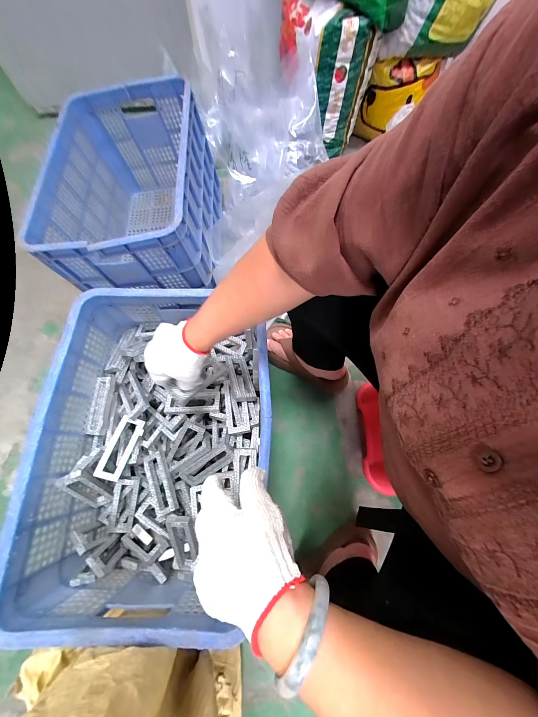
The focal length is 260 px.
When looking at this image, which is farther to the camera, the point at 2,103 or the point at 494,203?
the point at 2,103

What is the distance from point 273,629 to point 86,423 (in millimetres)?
494

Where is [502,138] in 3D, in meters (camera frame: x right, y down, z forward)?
(0.107, -0.101, 0.122)

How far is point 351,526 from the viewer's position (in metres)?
0.587

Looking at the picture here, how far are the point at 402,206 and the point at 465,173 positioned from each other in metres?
0.041

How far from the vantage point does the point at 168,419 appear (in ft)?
1.786

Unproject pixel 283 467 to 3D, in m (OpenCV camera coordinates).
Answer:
(0.035, 0.275, 0.656)

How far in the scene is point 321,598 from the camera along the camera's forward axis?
0.181 m

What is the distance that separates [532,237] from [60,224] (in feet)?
2.716

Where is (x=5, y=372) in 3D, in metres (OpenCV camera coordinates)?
(-0.711, 0.038, 0.703)

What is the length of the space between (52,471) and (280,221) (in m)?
0.517

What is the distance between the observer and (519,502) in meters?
0.132

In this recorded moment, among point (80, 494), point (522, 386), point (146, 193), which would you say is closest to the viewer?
point (522, 386)

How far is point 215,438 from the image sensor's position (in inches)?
20.93

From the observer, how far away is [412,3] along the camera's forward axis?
71.5 centimetres

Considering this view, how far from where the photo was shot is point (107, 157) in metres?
0.787

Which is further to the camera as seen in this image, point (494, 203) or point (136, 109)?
point (136, 109)

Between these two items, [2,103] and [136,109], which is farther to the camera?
[2,103]

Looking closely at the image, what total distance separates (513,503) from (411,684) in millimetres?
129

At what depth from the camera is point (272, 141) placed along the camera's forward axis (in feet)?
2.339

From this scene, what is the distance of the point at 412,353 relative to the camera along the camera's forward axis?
182 millimetres

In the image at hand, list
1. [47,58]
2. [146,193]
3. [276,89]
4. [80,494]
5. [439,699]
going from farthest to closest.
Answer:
[47,58] → [146,193] → [276,89] → [80,494] → [439,699]

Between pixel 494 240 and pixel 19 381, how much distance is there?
97.6 centimetres
